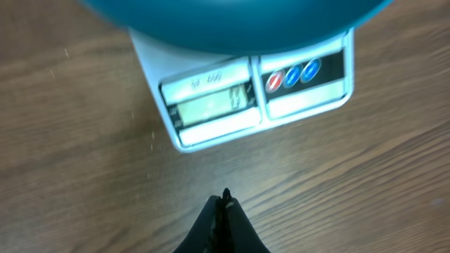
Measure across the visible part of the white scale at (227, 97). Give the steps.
Real size ≈ 15.9 cm
Edges: (151, 91), (352, 90)
Size in pixels = √((352 - 151)² + (91 - 90)²) = 201 px
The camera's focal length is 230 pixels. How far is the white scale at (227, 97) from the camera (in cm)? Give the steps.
Depth = focal length · real size / size in pixels = 230 · 15.9 / 201 = 18.2 cm
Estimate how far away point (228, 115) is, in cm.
17.9
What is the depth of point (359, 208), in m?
0.242
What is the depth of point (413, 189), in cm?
24.3
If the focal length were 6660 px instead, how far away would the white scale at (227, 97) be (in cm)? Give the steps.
Depth = focal length · real size / size in pixels = 6660 · 15.9 / 201 = 526.8 cm
